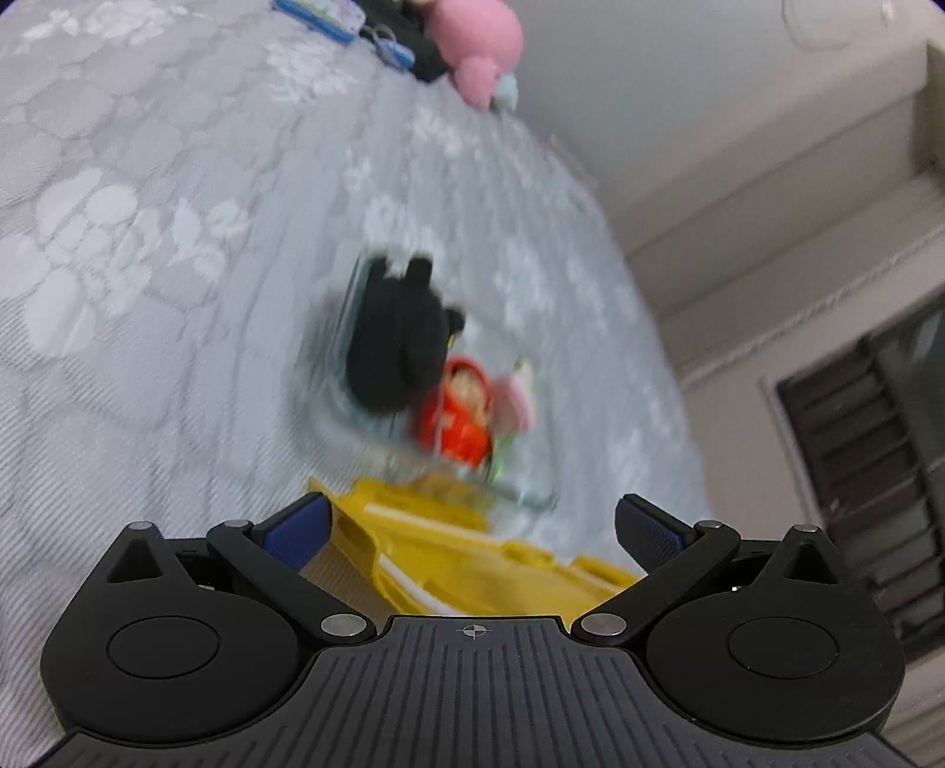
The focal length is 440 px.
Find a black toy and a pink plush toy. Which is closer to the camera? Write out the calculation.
Black toy: pixel (401, 334), depth ~ 22.4 cm
Pink plush toy: pixel (477, 35), depth ~ 72.5 cm
Depths: 22.4 < 72.5
Closer: black toy
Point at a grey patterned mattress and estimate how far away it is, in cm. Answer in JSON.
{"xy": [201, 163], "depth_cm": 23.3}
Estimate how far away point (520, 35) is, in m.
0.800
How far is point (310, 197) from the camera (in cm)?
31.1
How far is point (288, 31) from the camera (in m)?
0.397
